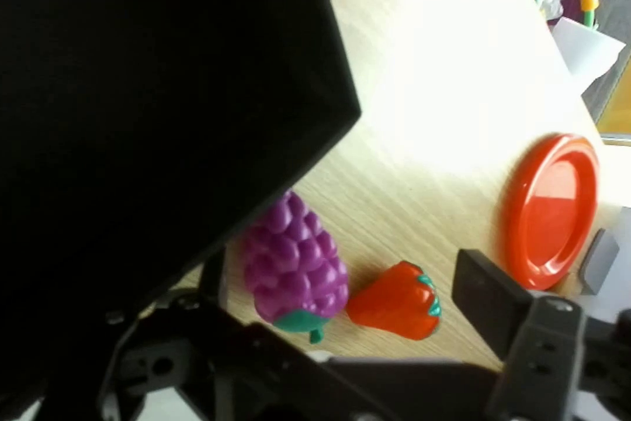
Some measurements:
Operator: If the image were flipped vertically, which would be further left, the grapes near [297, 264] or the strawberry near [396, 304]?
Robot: the grapes
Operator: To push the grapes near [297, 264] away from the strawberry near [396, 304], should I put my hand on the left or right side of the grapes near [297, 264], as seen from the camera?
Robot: right
